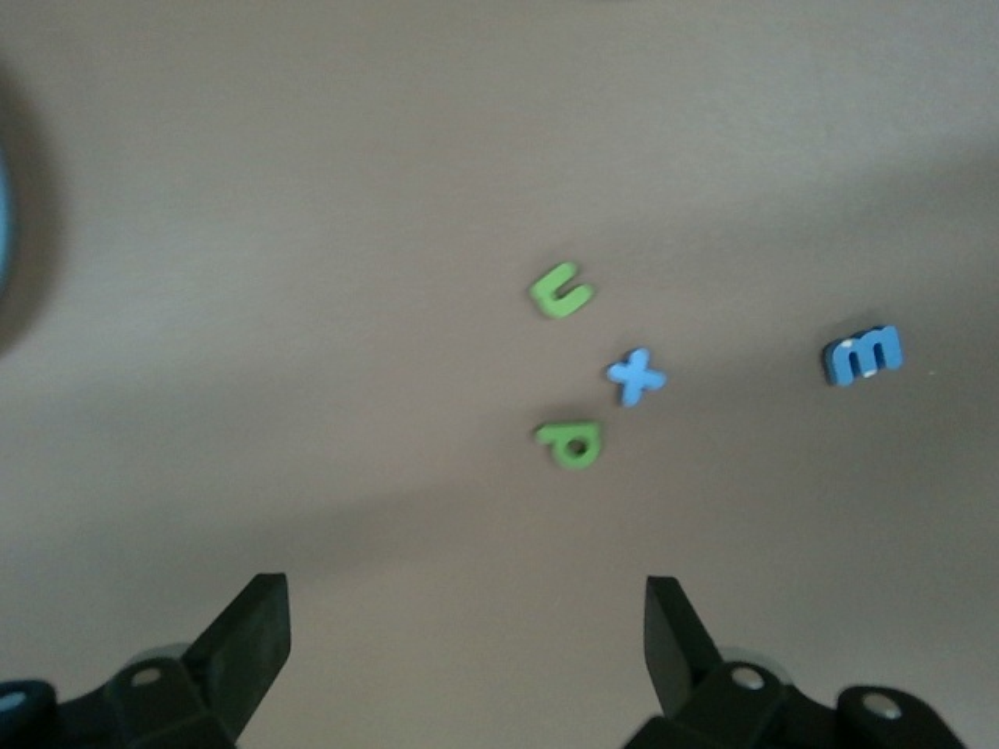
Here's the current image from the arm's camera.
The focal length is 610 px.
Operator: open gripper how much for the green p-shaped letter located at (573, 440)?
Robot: I'd put it at 2.7cm.
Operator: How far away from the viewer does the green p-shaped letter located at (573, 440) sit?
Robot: 33.0cm.
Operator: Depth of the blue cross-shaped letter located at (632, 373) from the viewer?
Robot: Its depth is about 31.8cm.
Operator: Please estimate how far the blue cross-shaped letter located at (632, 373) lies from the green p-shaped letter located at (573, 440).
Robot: Roughly 4.9cm.
